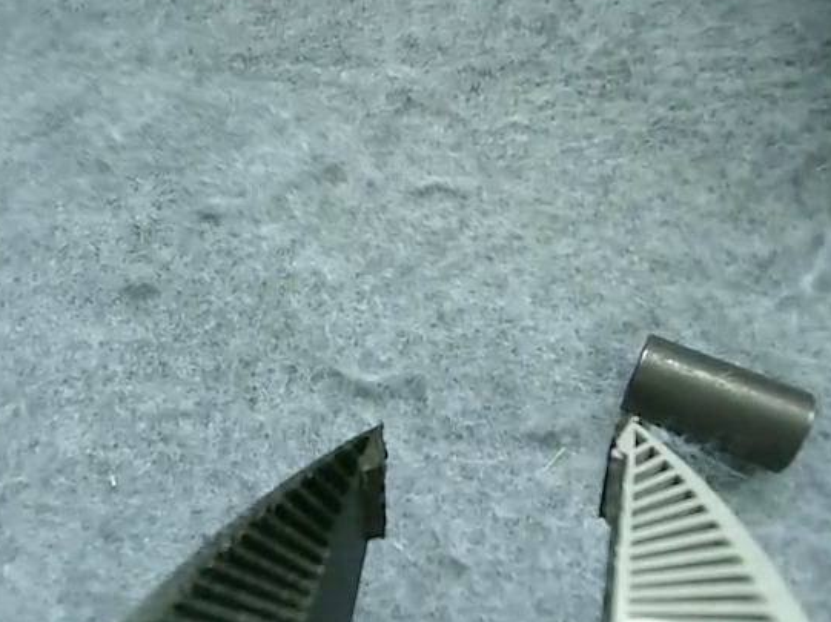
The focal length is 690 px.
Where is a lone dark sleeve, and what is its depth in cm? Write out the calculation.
Pixel: (716, 404)
Endpoints: (705, 444), (735, 364)
Size in pixels = sqrt((735 - 705)^2 + (444 - 364)^2) = 85 px
Real size ≈ 1.7 cm
Distance = focal length * real size / size in pixels = 690 * 1.7 / 85 = 13.8 cm
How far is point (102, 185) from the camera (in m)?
0.204
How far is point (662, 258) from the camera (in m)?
0.165
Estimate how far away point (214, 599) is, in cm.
8.8
